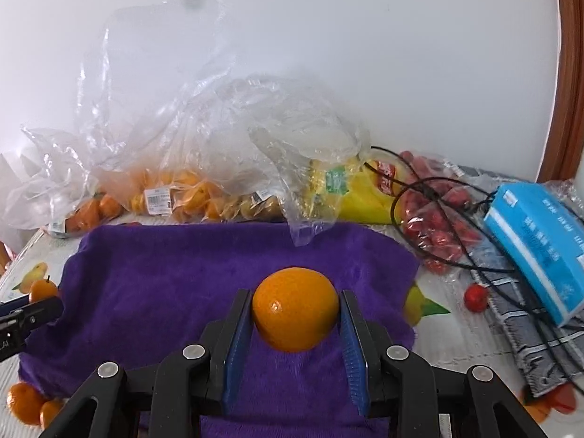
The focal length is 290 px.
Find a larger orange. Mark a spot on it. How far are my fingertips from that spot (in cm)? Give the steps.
Where the fingertips would meet: at (298, 303), depth: about 12.9 cm
Larger orange: at (296, 303), depth: about 10.3 cm
Forward = object depth - fingertip depth = 10.3 - 12.9 = -2.6 cm
Right of the fingertips: about -0.1 cm
Down from the fingertips: about -0.7 cm
Distance = sqrt(forward^2 + right^2 + down^2) = sqrt((-2.6)^2 + (-0.1)^2 + (-0.7)^2) = 2.7 cm
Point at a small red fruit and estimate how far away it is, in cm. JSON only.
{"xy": [476, 295], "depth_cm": 22.5}
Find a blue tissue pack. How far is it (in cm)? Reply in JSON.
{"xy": [523, 219], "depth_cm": 22.5}
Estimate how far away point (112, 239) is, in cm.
31.4
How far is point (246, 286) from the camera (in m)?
0.280
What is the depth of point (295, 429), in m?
0.141
